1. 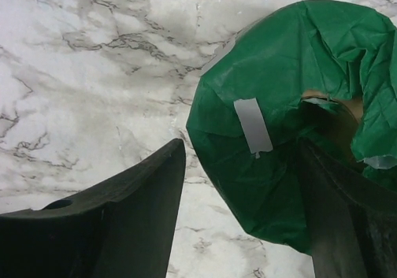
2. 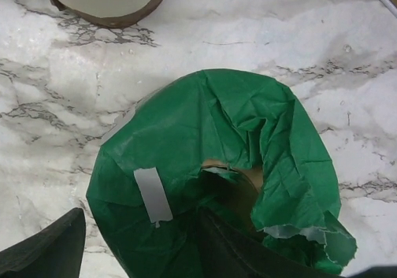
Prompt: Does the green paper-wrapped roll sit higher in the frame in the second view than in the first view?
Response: no

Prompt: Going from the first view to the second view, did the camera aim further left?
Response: no

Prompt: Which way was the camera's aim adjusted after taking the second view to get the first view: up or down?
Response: down

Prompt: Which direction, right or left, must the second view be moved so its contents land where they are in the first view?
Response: right

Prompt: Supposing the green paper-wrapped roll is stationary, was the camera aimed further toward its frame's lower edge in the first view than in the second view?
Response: yes

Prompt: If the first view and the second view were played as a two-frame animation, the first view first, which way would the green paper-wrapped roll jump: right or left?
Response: left

